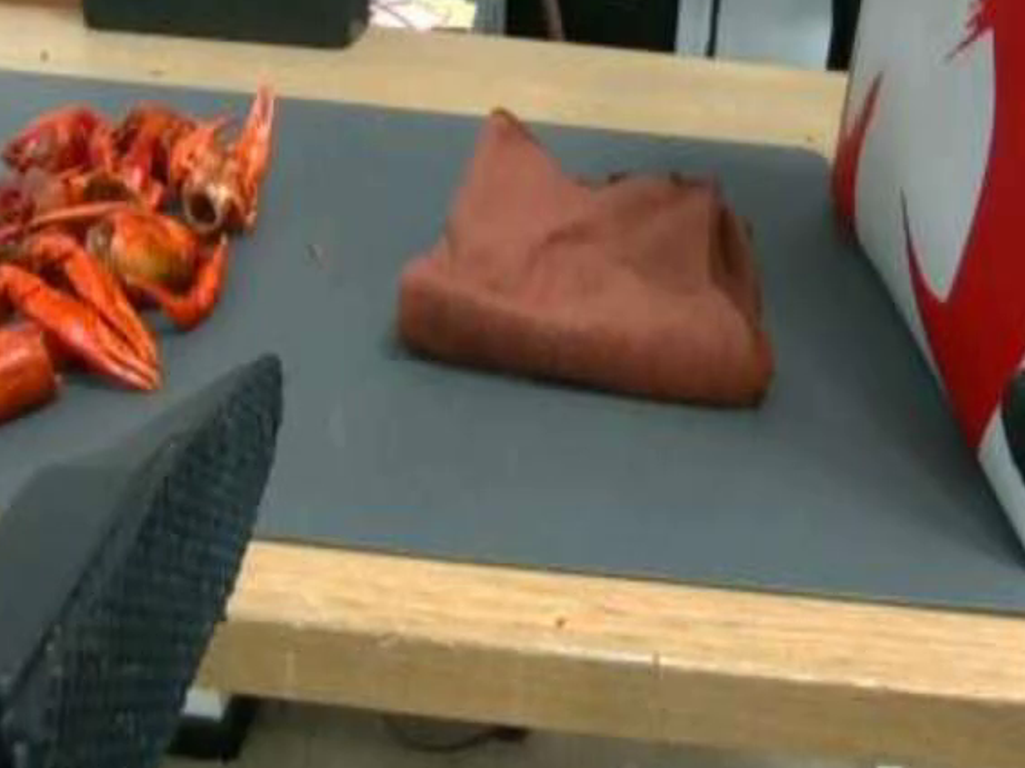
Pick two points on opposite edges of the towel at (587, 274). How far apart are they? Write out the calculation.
Actual span ≈ 14.9 cm
Edges: (444, 227), (771, 336)
Apparent span = √((771 − 444)² + (336 − 227)²) = 345 px
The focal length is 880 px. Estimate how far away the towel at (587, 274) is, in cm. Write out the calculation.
Distance = focal length × actual span ÷ apparent span = 880 × 14.9 ÷ 345 = 38.0 cm
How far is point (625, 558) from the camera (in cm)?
27.1
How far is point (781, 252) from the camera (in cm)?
46.7
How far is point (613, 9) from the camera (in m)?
2.697
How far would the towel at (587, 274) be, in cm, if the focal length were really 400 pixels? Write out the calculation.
Distance = focal length × actual span ÷ apparent span = 400 × 14.9 ÷ 345 = 17.3 cm
